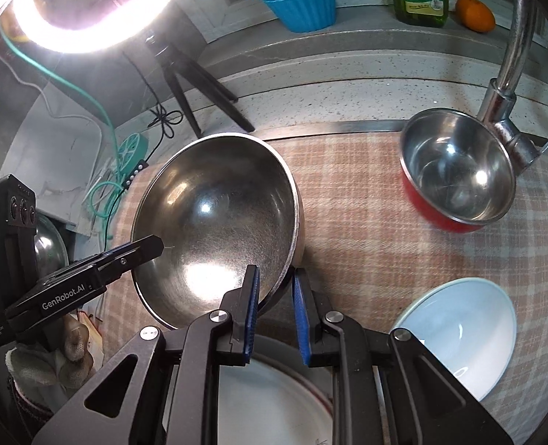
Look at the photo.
Guess how far the point at x=367, y=156 is from the lens. Answer in centimeters. Leave out the unit. Answer: 21.4
If I'm looking through this camera, how far away is the point at x=261, y=88? Answer in centimeters. Leave out the unit. Answer: 34.1
For this image, determine the depth of the point at x=227, y=338. Answer in centimeters. Leave out the unit. Answer: 7.2
How far away does the point at x=435, y=347 sit from the point where this was shot? Answer in centimeters. Leave out the unit. Answer: 12.9
